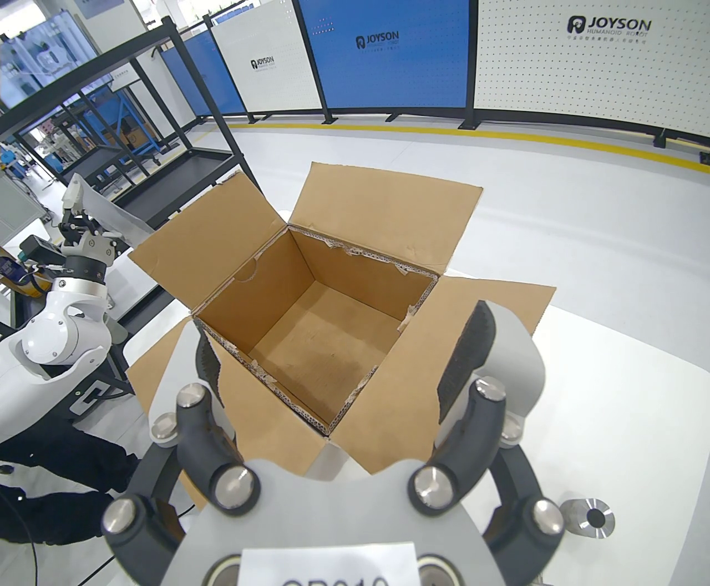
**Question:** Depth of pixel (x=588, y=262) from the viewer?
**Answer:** 112.2 centimetres from the camera.

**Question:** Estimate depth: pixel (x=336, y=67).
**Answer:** 228.7 centimetres.

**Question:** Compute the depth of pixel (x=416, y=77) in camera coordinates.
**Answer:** Maybe 196.5 centimetres.

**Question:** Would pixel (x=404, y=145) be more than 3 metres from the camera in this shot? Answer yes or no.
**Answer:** no

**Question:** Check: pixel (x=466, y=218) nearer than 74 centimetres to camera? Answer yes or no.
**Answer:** yes

